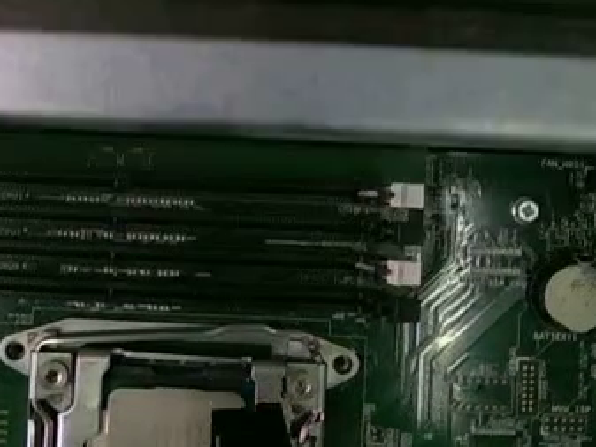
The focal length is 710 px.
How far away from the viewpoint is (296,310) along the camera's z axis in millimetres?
205

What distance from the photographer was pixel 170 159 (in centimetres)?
19.8

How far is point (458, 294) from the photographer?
0.21 m

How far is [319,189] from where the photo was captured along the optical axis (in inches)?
7.98

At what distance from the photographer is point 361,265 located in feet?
0.67

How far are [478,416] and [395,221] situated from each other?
0.07m

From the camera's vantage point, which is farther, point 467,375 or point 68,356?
point 467,375

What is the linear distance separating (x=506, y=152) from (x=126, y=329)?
12.2 centimetres

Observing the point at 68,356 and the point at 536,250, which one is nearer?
the point at 68,356

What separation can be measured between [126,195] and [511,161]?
4.44 inches

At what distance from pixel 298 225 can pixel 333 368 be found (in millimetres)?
42

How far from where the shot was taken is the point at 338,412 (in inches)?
8.27

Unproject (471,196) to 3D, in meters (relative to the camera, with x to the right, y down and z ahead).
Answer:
(0.050, -0.008, 0.213)

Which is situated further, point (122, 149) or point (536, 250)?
point (536, 250)

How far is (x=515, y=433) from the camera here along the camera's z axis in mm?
218

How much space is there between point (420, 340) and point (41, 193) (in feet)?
0.38

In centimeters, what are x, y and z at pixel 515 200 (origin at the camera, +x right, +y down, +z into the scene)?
(6.3, -0.7, 21.5)

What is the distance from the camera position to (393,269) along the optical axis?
0.19 m

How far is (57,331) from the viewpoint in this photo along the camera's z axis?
195 mm

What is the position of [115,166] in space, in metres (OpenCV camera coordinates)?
(-0.052, -0.016, 0.196)

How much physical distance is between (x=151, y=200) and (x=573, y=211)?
124mm
